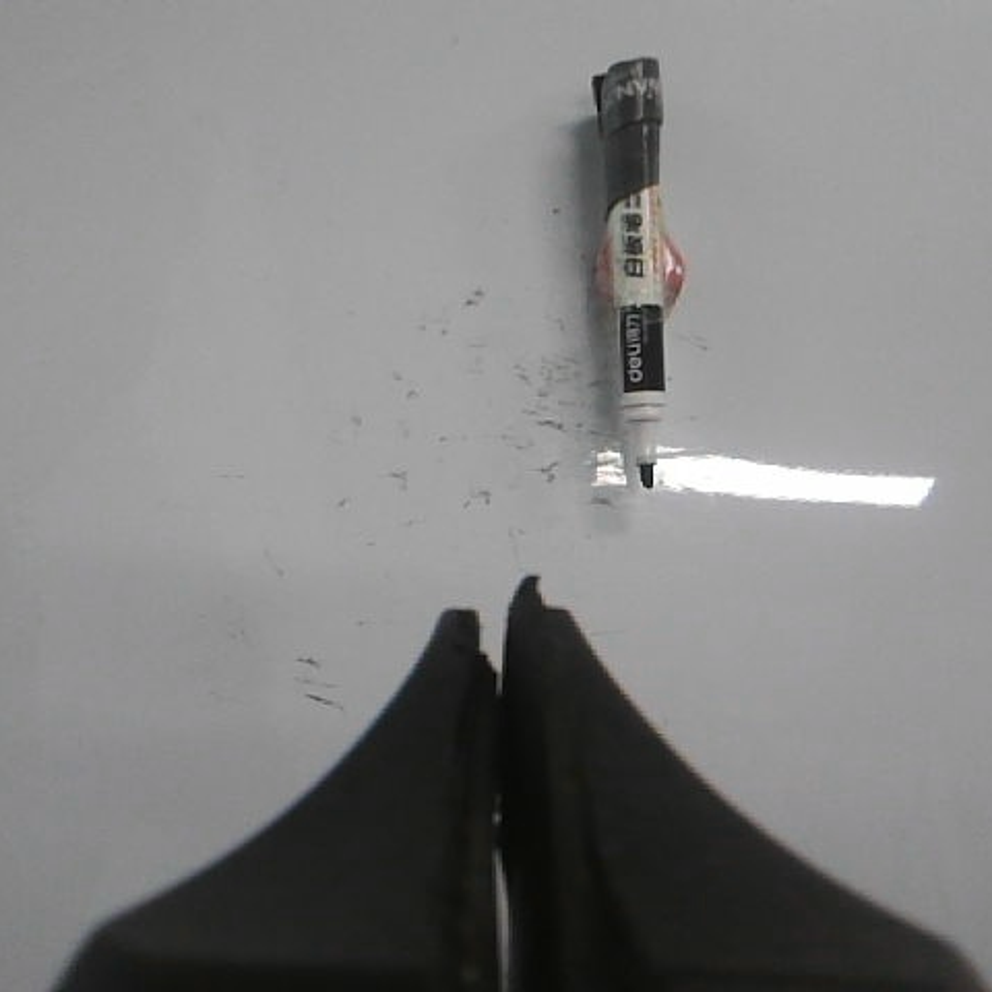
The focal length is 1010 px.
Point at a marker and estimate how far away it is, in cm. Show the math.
Pixel: (639, 267)
Edge pixels: (635, 58), (645, 486)
Apparent span = √((645 − 635)² + (486 − 58)²) = 428 px
True span ≈ 13.5 cm
Distance from the camera = focal length × true span ÷ apparent span = 1010 × 13.5 ÷ 428 = 31.9 cm
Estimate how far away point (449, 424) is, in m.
0.34
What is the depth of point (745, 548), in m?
0.34
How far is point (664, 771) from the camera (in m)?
0.09
